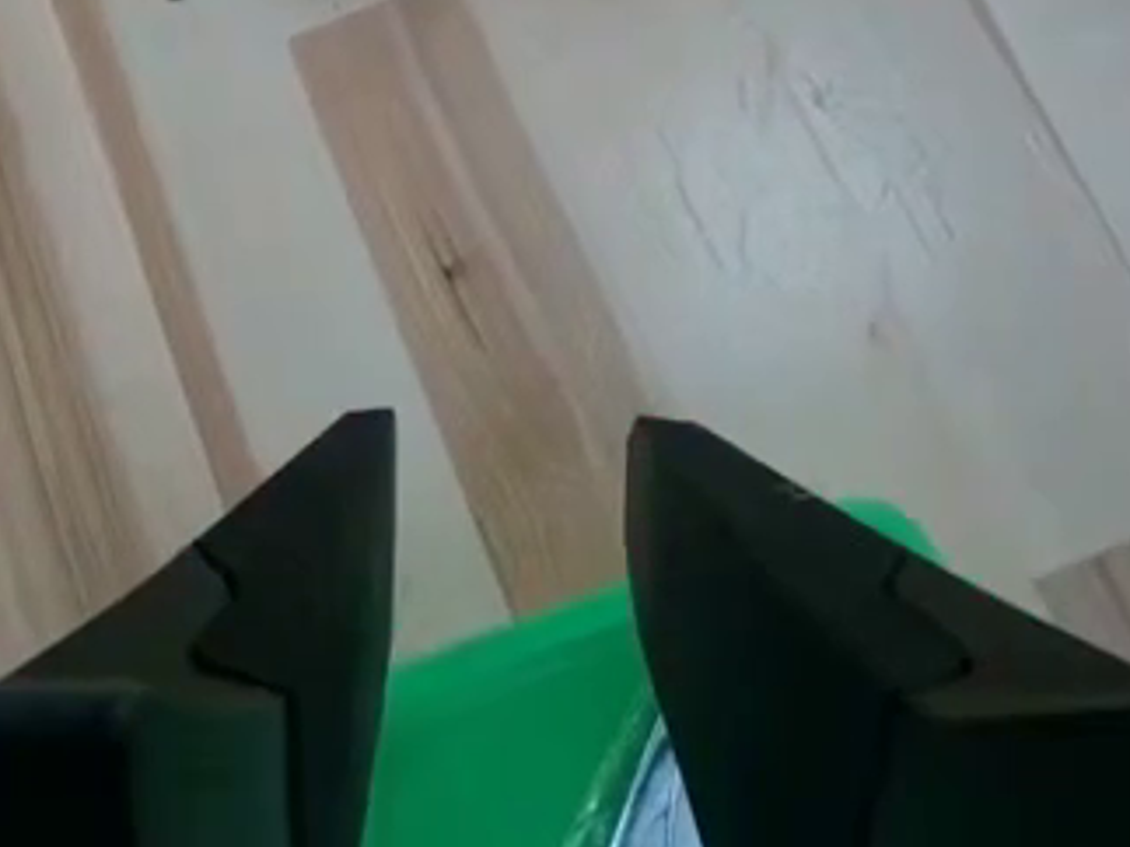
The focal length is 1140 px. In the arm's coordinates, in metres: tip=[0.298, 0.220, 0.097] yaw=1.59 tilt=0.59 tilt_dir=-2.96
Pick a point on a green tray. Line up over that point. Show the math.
Green tray: pixel (491, 743)
Going straight down, the gripper lands at: (523, 485)
Offset right in the picture ≈ -0.007 m
Offset up in the picture ≈ -0.046 m
Picture right, in the arm's axes = (cos(yaw), sin(yaw)) = (cos(1.59), sin(1.59)) = (-0.019, 1.000)
Picture up, in the arm's axes = (-sin(yaw), cos(yaw)) = (-1.000, -0.019)
Move = offset right * picture right + offset up * picture up = -0.007 * (-0.019, 1.000) + (-0.046) * (-1.000, -0.019) = (0.046, -0.006) m
New position = tip + move = (0.298, 0.220) + (0.046, -0.006) = (0.344, 0.214) m
Length of the move = sqrt(0.046^2 + (-0.006)^2) = 0.046 m
Lined up to begin with (within 0.02 m)? 0.046 >= 0.02, so no
